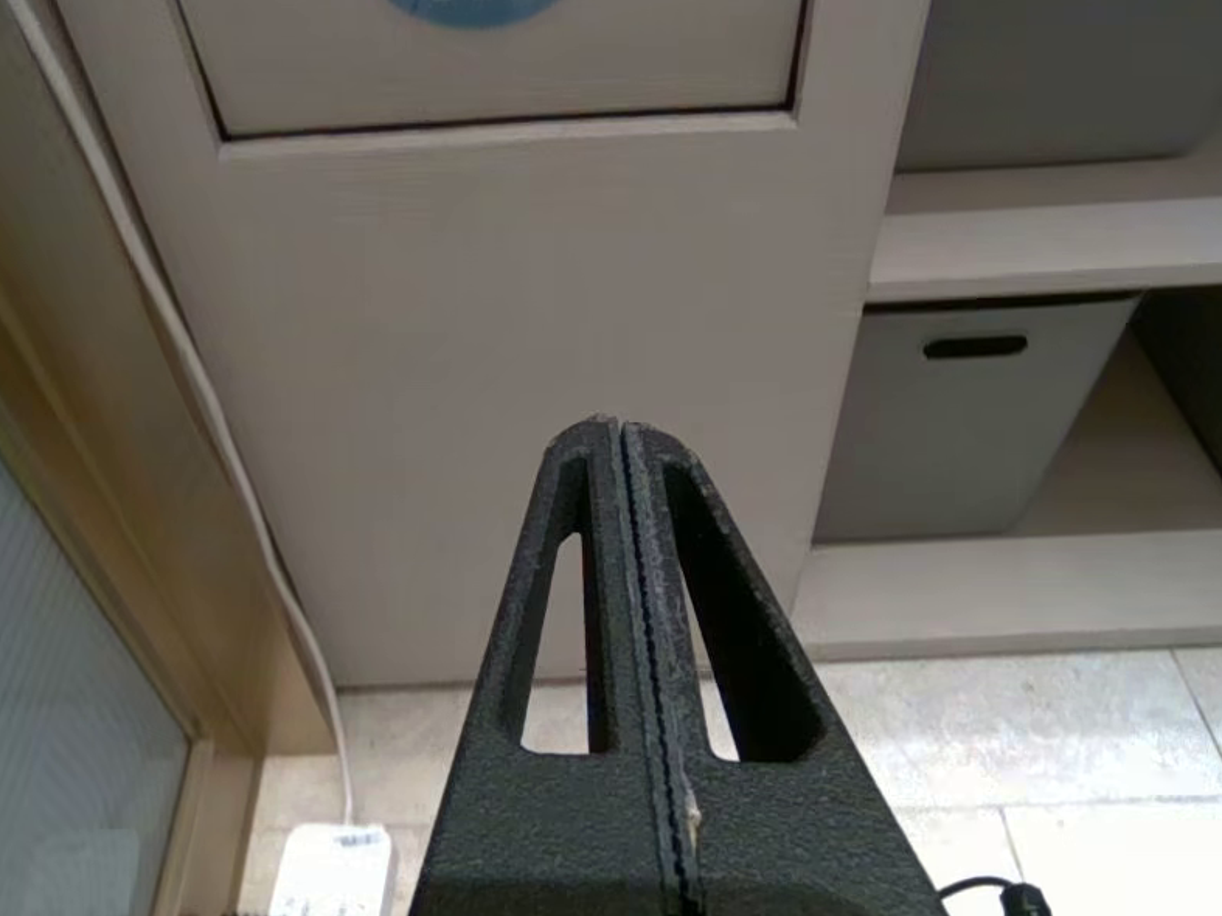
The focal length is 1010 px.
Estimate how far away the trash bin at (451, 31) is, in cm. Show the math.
Physical size ≈ 29.2 cm
Endpoints: (185, 31), (798, 31)
Size in pixels = 798 - 185 = 613 px
Depth = focal length · physical size / size in pixels = 1010 · 29.2 / 613 = 48.1 cm
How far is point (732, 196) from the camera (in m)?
0.534
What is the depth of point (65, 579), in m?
0.634
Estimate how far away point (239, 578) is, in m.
0.753
